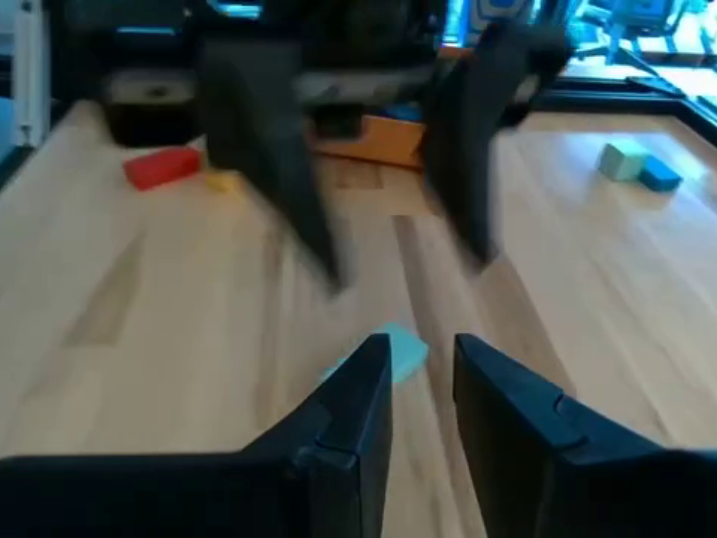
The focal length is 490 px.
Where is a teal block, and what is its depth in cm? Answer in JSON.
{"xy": [408, 348], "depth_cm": 28.3}
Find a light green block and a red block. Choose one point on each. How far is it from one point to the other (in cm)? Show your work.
Light green block: at (623, 156), depth ≈ 47.0 cm
Red block: at (156, 169), depth ≈ 40.7 cm
Difference in the image plane ≈ 42.6 cm
Depth difference = 47.0 - 40.7 = 6.3 cm
Distance = √(difference in the image plane² + depth difference²) = √(42.6² + 6.3²) = 43.1 cm
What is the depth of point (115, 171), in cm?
42.5
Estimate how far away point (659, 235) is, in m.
0.420
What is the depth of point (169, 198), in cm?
40.0
